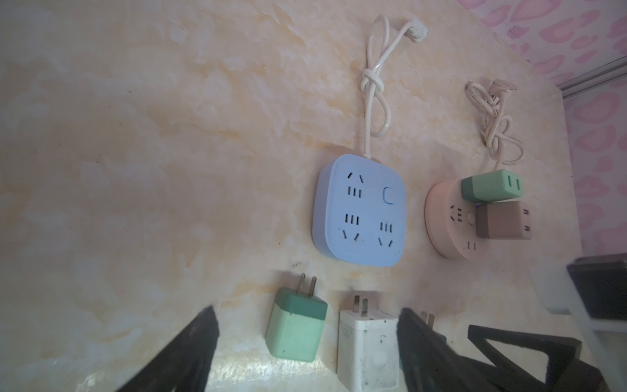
Please identify which of the white charger at (x=368, y=353) and the pink strip at (x=444, y=234) is nearest the camera. the white charger
Between pixel (x=329, y=135) and the green charger at (x=295, y=332), how far is it? around 184 millimetres
Hey, which is nearer the camera, the green charger at (x=295, y=332) or the blue strip at (x=359, y=210)? the green charger
quick q: pixel (x=418, y=139) under 720 millimetres from the cam? Return a boolean. true
How far do you reckon the pink strip at (x=444, y=234) is from the blue strip at (x=359, y=210)? around 135 millimetres
how far between the white charger at (x=368, y=353) and the brown charger at (x=502, y=220) around 217 millimetres
